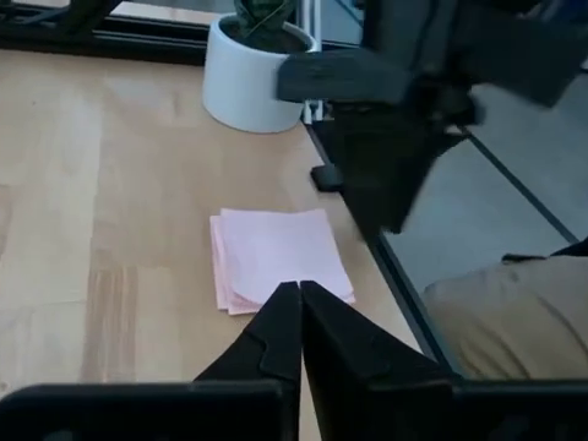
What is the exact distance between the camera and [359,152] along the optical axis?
23.3cm

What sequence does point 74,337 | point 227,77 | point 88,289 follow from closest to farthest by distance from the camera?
point 74,337 → point 88,289 → point 227,77

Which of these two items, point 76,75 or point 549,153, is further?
point 549,153

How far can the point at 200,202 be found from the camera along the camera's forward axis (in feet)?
0.911

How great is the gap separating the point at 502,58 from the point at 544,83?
23mm

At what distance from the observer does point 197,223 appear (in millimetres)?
263

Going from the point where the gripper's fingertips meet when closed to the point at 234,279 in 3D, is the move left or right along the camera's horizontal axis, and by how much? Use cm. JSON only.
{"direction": "left", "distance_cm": 3.5}

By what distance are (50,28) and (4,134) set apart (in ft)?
0.497

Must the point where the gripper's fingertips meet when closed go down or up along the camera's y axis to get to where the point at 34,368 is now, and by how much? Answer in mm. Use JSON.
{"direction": "down", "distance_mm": 49}

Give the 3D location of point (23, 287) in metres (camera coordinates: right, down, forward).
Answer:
(-0.144, 0.036, 0.198)

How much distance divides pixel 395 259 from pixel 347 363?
230 mm

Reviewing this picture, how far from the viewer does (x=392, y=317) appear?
0.814ft

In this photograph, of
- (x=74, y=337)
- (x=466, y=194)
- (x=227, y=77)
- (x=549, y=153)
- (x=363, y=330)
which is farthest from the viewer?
(x=549, y=153)

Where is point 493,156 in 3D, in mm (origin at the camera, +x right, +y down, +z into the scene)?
(1009, -328, 2115)

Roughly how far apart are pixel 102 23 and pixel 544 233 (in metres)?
1.825

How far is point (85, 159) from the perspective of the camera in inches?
10.96

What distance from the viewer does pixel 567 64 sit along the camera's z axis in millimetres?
188

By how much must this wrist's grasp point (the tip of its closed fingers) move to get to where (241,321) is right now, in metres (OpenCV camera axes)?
(-0.030, 0.036, 0.111)

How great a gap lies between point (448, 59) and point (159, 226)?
19.4 centimetres

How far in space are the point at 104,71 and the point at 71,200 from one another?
0.186 metres

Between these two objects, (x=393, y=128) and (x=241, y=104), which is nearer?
(x=393, y=128)

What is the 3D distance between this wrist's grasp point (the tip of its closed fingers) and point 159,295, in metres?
0.134

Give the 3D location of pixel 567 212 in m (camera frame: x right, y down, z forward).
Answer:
(1.220, -0.035, 1.877)

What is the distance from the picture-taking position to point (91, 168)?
0.898ft

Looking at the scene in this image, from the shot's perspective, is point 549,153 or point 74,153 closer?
point 74,153

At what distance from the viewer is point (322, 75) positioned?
0.173 m

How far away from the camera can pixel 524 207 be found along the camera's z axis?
1836 mm
